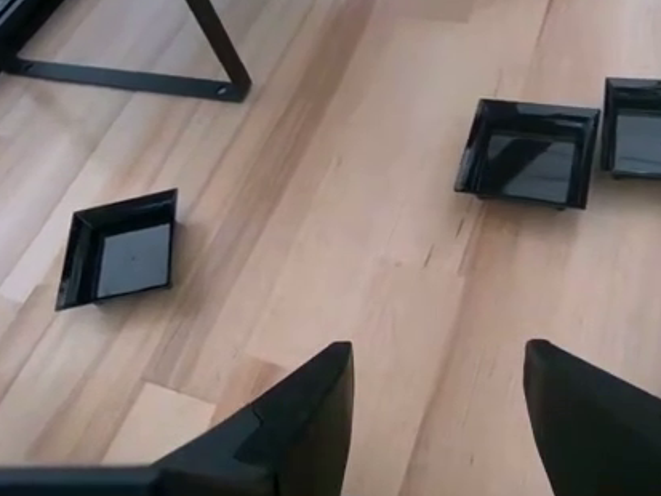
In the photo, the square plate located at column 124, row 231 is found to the left of the gripper.
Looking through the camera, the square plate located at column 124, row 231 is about 11 inches away.
